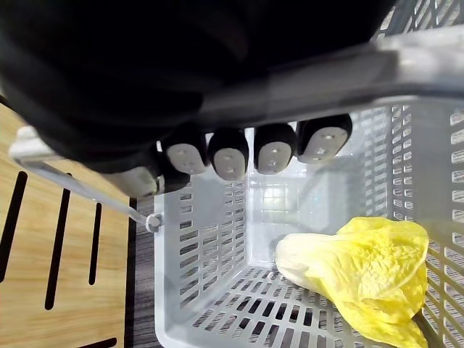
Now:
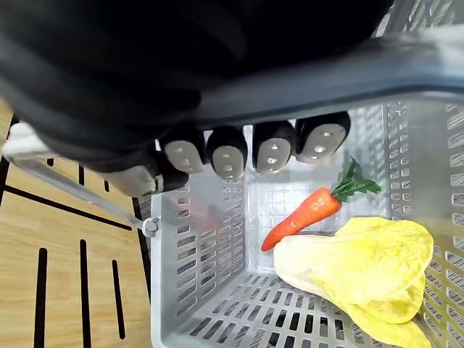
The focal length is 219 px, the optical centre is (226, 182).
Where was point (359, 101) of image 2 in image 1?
on the gripper
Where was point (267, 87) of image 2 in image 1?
moved
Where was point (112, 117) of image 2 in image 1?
on the gripper
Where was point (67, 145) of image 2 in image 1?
on the gripper
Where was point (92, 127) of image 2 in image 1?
on the gripper
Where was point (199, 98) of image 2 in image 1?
on the gripper
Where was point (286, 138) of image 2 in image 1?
on the gripper
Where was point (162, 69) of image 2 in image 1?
on the gripper
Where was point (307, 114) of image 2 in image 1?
on the gripper
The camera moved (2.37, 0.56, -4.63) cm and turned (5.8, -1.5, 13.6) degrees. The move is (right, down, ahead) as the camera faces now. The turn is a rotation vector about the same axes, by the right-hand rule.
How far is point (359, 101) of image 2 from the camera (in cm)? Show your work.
In image 1: it moves with the camera, so can't triangulate
Estimated depth: about 6.1 cm
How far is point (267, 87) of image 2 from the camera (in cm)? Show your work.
In image 1: it moved, so can't triangulate
Estimated depth: about 6.3 cm
